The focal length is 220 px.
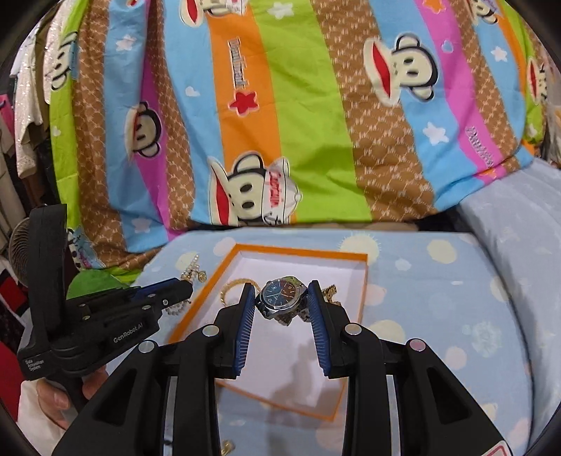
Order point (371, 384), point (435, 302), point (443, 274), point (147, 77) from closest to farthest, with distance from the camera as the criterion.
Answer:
point (371, 384) < point (435, 302) < point (443, 274) < point (147, 77)

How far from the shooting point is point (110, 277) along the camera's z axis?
1.555 ft

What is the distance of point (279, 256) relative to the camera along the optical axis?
327 millimetres

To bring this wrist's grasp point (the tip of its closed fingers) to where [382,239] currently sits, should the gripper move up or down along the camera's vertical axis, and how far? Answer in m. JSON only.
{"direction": "up", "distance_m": 0.032}

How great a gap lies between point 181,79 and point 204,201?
33.1cm

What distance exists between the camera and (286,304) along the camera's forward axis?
0.120 metres

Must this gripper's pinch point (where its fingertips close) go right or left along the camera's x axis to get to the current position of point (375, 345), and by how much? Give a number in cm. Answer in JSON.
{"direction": "right", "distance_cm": 3.1}

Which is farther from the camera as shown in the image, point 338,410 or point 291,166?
point 291,166

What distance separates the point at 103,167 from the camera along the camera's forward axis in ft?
1.304

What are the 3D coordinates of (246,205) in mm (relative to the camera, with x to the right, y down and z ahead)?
(-74, -65, 452)

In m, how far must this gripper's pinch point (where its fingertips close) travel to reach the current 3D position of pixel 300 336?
0.131

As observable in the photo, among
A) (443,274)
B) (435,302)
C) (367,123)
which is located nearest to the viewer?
(435,302)

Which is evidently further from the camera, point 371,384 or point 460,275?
point 460,275

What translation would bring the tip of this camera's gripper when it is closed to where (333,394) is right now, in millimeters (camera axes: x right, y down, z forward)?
(49, 119, 39)

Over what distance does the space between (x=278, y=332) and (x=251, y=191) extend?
0.303 meters

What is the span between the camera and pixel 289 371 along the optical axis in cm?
19.9

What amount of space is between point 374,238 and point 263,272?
183mm

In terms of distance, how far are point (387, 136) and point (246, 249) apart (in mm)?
349

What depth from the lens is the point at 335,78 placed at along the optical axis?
0.377 meters

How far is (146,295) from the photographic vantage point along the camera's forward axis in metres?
0.155

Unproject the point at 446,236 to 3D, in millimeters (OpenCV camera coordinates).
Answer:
(274, 1, 286)

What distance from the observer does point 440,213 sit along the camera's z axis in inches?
13.27

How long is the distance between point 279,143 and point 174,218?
13.38 inches

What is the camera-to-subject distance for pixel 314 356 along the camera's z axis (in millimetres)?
208

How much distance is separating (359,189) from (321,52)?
33.8 centimetres

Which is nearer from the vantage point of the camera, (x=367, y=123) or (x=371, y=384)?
(x=371, y=384)

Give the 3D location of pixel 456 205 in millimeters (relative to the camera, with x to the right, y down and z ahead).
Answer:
(328, -57, 307)
